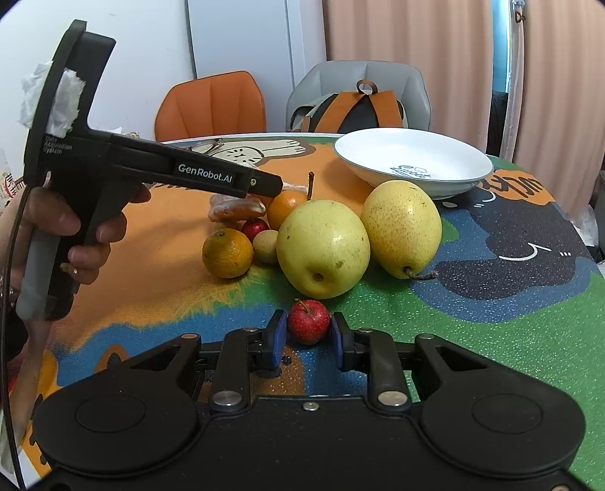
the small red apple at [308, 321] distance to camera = 13.8 cm.
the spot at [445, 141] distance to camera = 36.6 cm.
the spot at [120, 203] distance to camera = 13.4 cm.
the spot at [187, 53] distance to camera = 100.1 cm.
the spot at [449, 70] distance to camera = 111.3 cm.
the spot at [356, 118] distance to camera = 71.5 cm.
